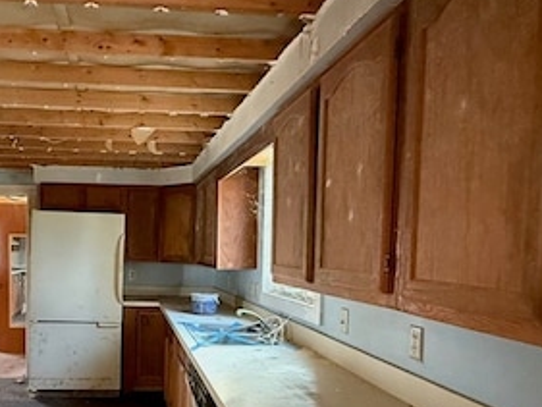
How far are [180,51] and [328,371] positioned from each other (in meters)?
1.60

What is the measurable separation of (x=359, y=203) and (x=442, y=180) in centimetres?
39

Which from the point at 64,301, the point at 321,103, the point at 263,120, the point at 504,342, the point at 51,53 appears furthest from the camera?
the point at 64,301

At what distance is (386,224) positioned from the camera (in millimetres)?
1408

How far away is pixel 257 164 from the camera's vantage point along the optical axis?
315cm

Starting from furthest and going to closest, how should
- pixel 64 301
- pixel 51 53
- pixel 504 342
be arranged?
pixel 64 301, pixel 51 53, pixel 504 342

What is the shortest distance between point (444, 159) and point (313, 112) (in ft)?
2.81

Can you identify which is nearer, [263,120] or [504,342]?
[504,342]

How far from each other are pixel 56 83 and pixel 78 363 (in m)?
2.78

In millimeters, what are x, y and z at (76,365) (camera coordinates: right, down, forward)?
(-1825, 1518, 4335)

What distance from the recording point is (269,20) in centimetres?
237

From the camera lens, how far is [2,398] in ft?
13.4

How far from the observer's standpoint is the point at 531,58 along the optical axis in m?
0.98

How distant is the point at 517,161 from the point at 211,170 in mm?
3283

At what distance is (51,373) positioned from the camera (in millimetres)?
4274

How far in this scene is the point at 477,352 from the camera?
4.96 feet

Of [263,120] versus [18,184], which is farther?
[18,184]

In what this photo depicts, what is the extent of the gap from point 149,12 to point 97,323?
122 inches

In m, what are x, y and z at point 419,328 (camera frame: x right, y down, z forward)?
(0.47, 0.43, 1.77)

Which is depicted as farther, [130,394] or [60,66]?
[130,394]

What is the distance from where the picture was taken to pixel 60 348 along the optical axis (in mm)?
4326

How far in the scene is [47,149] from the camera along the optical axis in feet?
14.5

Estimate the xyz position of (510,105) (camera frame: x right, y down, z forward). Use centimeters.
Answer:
(39, -16, 102)
